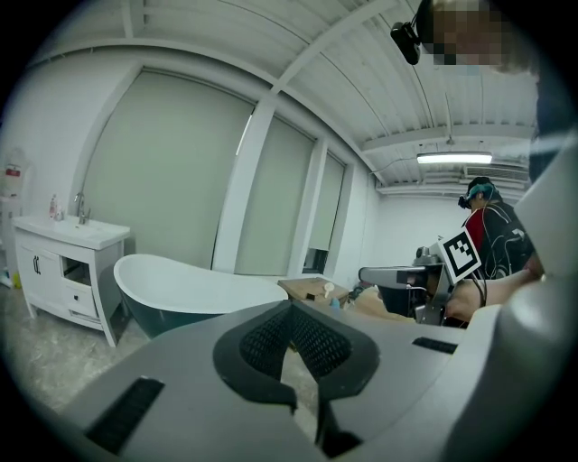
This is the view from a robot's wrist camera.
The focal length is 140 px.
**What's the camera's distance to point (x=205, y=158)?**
~3.8 feet.

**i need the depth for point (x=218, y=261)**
~4.0 feet.

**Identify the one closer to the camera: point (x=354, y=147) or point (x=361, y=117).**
Point (x=361, y=117).

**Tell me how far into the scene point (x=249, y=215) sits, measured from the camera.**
~5.0 feet.

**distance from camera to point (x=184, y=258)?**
~3.8 feet.

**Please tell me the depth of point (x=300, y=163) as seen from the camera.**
~5.9 feet.

